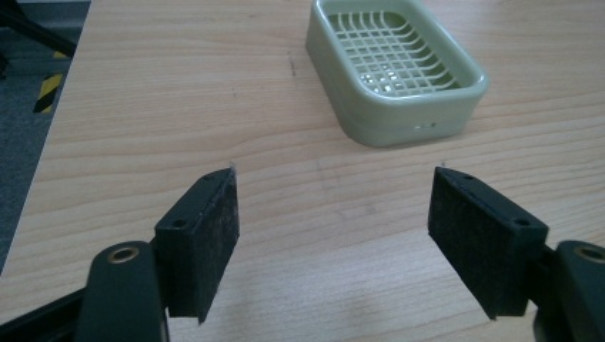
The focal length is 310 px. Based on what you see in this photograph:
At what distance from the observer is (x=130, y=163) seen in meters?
0.167

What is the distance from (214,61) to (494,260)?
20.9 cm

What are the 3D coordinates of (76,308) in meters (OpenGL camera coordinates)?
(-0.044, -0.027, -0.060)

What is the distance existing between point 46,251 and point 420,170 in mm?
190

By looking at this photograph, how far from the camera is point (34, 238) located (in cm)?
14.0

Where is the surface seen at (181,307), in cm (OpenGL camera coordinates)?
(-2.8, -3.1, -7.1)

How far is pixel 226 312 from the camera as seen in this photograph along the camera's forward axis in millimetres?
128

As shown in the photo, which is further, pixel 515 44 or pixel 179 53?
pixel 515 44

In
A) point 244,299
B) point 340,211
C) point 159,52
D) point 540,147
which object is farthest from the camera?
point 159,52

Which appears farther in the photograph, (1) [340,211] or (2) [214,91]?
(2) [214,91]

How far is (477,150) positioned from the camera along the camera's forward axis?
191 mm

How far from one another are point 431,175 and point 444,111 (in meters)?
0.037

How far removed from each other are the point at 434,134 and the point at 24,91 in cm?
119.2

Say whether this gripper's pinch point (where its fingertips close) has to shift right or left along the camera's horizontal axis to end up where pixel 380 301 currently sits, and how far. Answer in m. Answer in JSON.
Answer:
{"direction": "right", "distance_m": 0.024}

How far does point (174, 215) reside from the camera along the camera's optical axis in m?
0.072

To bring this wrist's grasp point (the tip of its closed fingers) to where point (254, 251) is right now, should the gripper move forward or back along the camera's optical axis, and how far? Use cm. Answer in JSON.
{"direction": "forward", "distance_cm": 3.0}

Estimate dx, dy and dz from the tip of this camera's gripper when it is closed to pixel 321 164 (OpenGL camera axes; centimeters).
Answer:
(0.1, 1.1, -6.2)

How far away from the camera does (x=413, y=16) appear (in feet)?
0.744

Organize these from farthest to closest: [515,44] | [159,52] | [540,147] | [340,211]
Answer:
[515,44] > [159,52] > [540,147] > [340,211]

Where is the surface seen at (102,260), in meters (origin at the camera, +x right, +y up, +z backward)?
(-0.041, -0.018, -0.063)

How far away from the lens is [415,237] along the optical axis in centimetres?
15.3

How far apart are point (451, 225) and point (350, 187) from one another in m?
0.081

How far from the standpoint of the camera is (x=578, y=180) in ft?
0.599

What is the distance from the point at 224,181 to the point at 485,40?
0.920ft

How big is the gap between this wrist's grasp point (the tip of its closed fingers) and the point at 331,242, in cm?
4.5

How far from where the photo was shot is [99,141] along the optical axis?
6.84 inches

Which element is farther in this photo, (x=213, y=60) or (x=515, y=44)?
(x=515, y=44)
